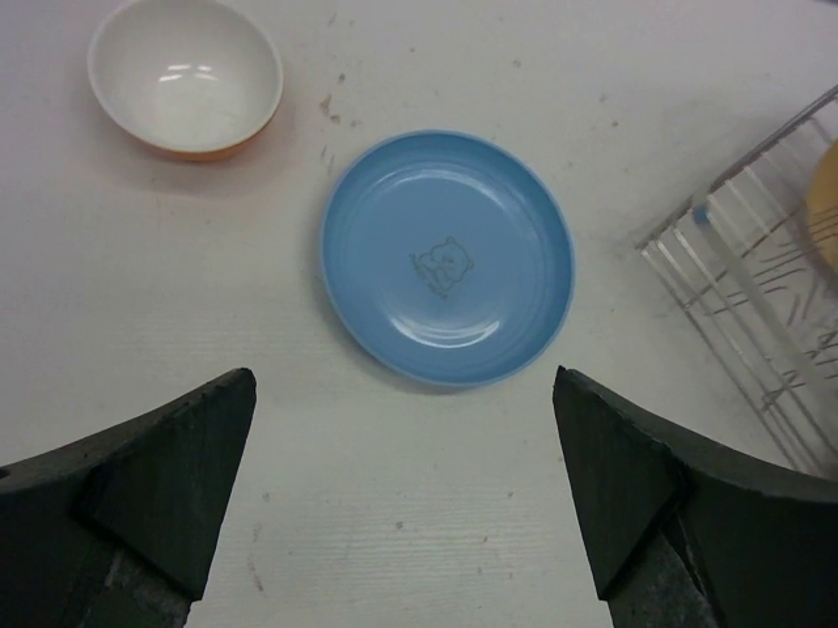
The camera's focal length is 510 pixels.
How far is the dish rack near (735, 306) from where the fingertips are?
Approximately 17.2 inches
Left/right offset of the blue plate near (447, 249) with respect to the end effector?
1.0 inches right
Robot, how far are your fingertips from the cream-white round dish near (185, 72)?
Approximately 13.4 inches
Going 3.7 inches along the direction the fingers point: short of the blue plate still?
Yes
